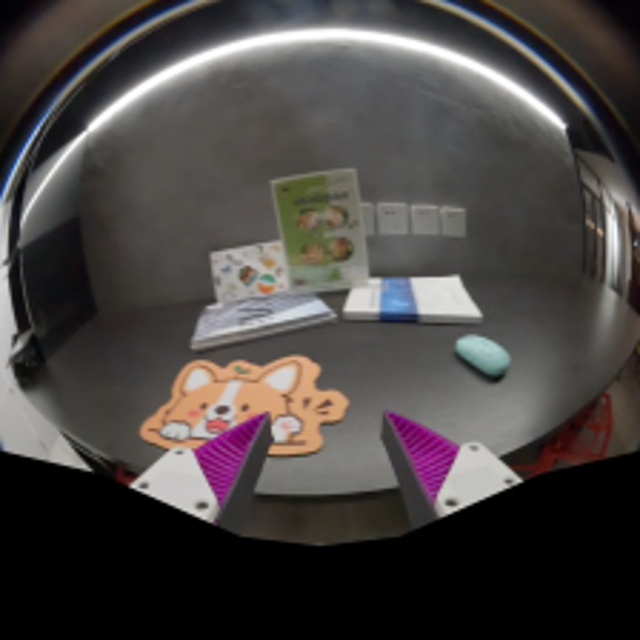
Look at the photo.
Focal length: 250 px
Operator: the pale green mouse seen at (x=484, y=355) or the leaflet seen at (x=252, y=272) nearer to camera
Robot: the pale green mouse
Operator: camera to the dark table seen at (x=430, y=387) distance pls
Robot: about 311 millimeters
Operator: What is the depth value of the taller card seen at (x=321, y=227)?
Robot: about 594 millimeters
